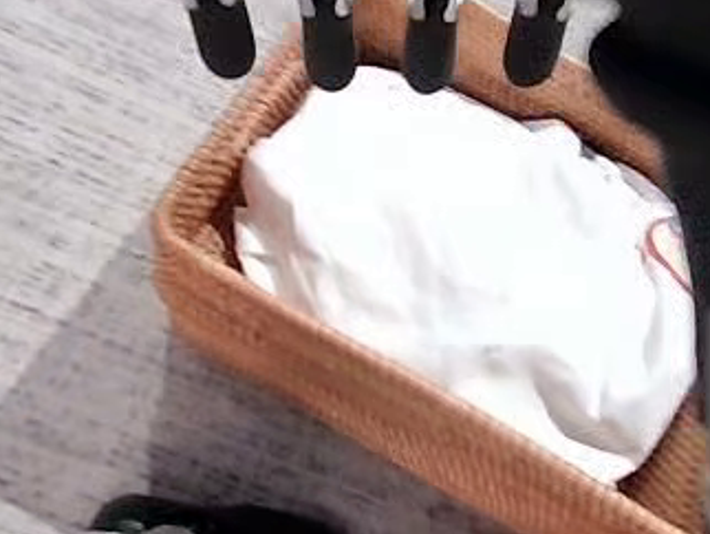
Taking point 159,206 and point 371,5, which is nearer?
point 159,206

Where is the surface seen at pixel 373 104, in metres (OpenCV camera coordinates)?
(0.014, -0.111, 0.476)

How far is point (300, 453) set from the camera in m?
0.488

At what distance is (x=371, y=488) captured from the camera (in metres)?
0.483

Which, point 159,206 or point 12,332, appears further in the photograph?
point 12,332

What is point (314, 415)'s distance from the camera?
49.0 centimetres

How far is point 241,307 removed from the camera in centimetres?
35.3

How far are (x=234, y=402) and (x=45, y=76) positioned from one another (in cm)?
31.9

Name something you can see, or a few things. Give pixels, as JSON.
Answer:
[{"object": "basket", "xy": [345, 360]}]

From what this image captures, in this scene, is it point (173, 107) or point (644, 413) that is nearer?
point (644, 413)

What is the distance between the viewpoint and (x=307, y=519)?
45.9cm

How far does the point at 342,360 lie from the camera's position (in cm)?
34.6

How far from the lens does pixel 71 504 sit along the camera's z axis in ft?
1.496

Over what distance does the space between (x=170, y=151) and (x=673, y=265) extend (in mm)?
396

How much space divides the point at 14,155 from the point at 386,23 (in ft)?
0.996

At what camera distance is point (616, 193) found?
47.3 centimetres

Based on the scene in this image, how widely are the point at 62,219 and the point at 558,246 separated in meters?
0.366

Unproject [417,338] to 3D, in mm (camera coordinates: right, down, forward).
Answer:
(37, 42, 401)
